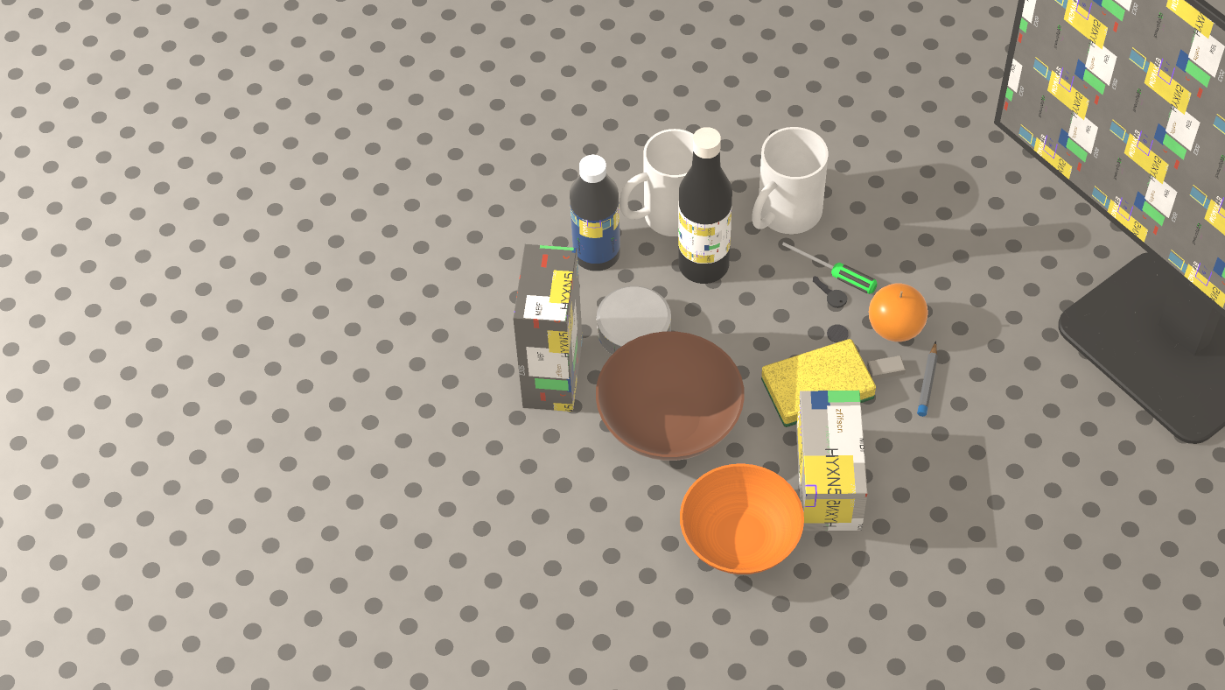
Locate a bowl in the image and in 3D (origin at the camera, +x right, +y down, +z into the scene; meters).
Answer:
(669, 395), at (0.064, 0.057, 2.373)

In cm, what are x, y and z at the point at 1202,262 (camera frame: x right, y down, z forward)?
(63.0, -8.8, 225.1)

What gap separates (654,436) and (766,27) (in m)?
0.625

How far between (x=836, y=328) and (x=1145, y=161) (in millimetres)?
401

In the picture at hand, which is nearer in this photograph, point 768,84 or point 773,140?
point 773,140

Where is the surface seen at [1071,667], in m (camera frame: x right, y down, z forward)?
(0.475, 0.334, 2.183)

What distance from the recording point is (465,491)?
231.4 centimetres

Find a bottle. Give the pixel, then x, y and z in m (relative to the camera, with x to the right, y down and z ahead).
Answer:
(595, 215), at (-0.019, -0.146, 2.386)

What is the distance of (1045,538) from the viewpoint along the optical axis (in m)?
2.267

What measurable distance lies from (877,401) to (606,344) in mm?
311

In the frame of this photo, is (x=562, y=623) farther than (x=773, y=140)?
No

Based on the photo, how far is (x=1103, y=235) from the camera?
8.163ft

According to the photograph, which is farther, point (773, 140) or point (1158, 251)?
point (773, 140)

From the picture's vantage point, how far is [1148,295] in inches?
95.54

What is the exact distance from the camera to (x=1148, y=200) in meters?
2.269

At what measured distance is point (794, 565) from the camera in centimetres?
225.6

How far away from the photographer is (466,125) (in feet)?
8.534

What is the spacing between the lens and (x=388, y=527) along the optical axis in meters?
2.292

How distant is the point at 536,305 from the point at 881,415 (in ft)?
1.374
